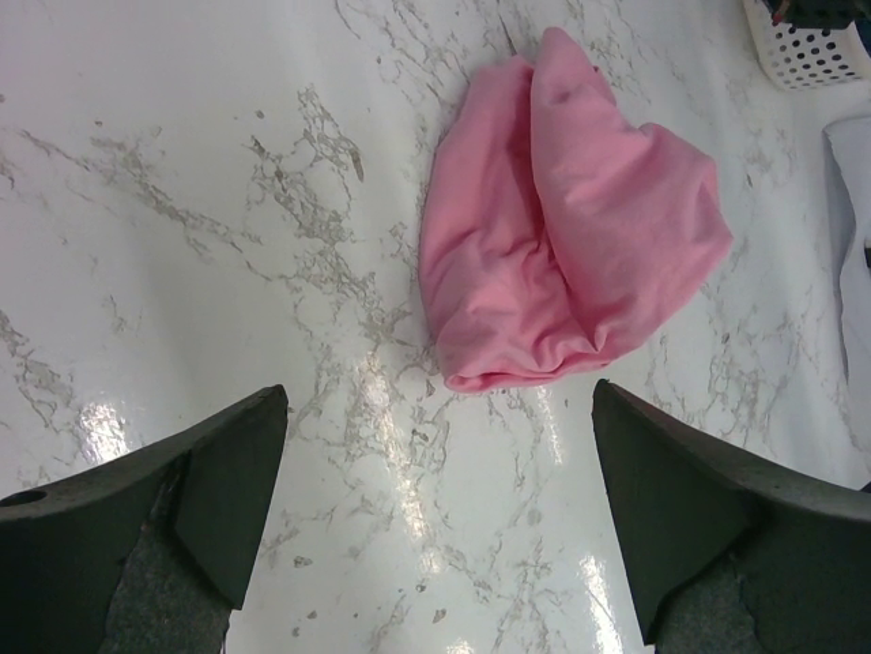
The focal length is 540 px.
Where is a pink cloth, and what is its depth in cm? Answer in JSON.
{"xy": [576, 228], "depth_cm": 31.1}
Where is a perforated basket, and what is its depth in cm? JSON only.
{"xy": [799, 60], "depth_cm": 46.3}
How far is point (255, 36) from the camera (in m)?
0.299
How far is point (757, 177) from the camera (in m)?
0.499
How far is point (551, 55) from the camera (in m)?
0.334
